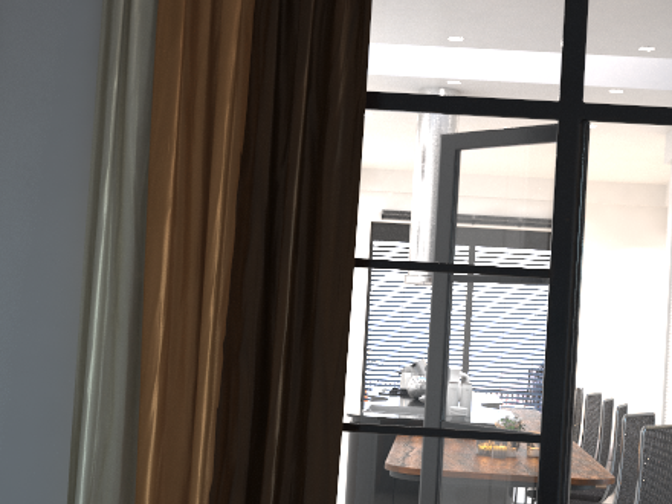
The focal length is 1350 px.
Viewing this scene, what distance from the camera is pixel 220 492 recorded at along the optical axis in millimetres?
3915

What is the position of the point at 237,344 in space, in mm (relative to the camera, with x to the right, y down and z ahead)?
(-284, 268, 3928)

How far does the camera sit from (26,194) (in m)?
4.10

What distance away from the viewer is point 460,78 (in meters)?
4.24

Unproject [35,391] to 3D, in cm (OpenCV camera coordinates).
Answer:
(-89, 42, 407)

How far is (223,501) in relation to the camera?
3.91 metres

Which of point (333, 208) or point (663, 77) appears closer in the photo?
point (333, 208)

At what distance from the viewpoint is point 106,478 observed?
13.0ft

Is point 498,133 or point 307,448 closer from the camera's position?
point 307,448

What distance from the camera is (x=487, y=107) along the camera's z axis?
422cm

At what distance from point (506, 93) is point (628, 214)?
12.7m

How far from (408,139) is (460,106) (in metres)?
0.19

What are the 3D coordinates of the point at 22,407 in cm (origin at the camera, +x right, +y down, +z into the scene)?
(-93, 46, 407)

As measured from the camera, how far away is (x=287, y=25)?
401cm

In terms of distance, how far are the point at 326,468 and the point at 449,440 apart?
543 mm

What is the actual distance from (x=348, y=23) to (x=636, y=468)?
430 centimetres

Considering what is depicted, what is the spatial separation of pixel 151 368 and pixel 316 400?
1.60 ft

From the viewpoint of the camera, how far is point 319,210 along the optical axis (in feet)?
12.8

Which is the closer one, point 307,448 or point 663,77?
point 307,448

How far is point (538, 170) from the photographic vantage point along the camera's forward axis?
420 cm

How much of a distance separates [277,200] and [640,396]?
1320 cm
